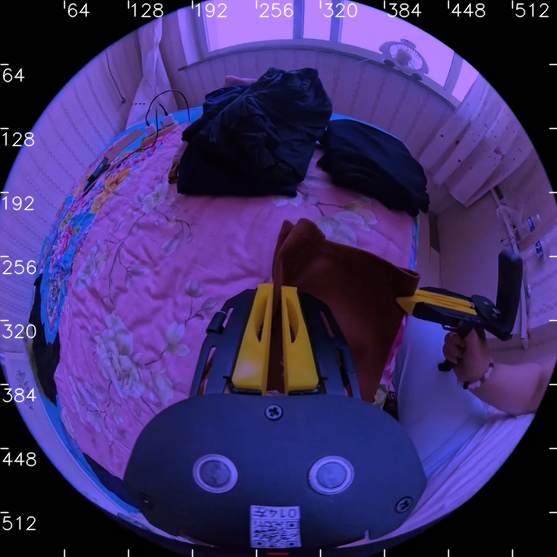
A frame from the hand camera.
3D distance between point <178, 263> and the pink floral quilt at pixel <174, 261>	12 millimeters.
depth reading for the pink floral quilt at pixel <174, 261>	269 millimeters.
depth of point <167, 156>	366 millimeters.
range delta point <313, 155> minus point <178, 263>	69 millimeters.
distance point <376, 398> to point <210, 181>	534 millimeters.
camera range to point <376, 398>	225 millimeters.
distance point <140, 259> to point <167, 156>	391 millimeters.
